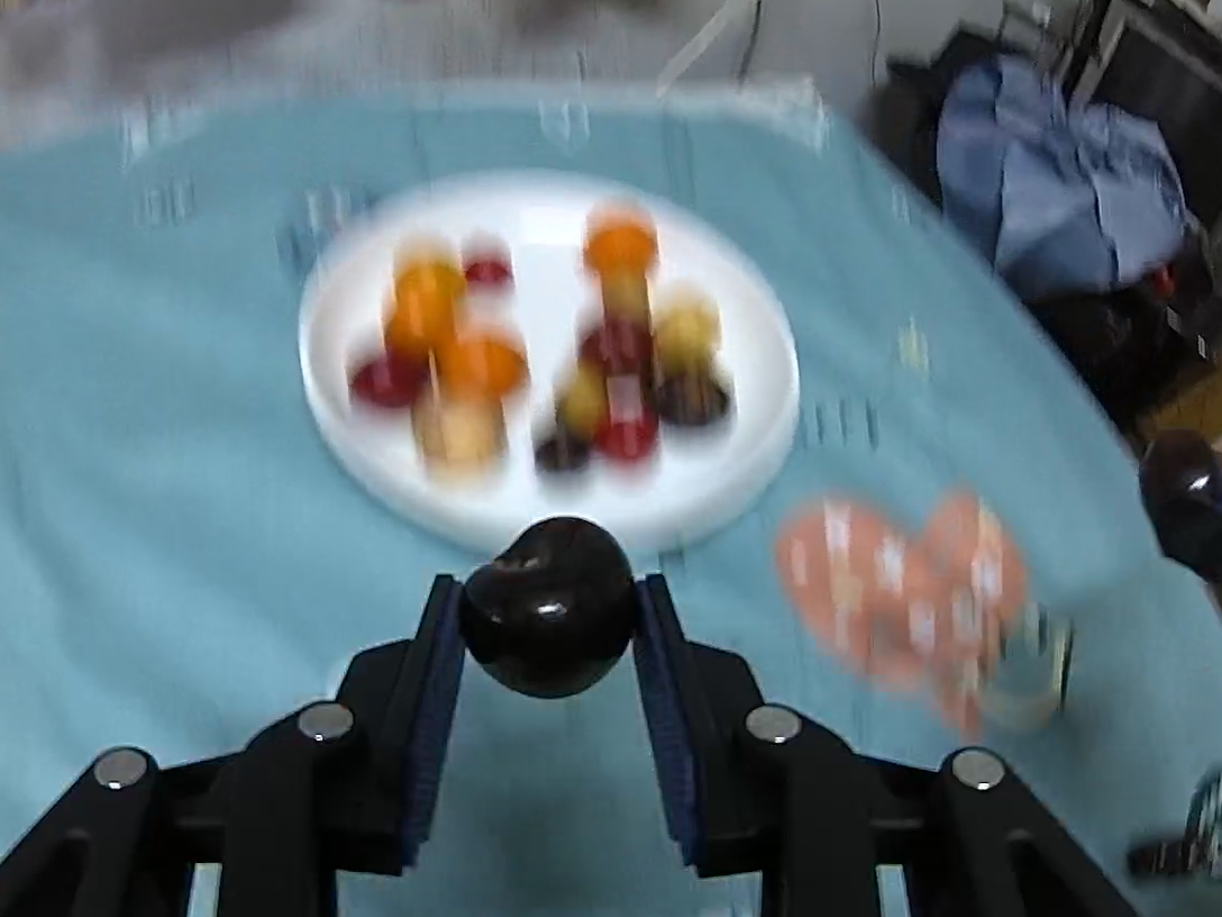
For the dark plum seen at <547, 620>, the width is 3.2 centimeters.
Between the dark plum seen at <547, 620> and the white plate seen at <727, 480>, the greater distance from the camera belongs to the white plate.
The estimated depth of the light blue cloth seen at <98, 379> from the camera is 32.8 centimeters.
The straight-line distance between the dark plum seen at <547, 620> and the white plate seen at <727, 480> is 21.7 centimeters.
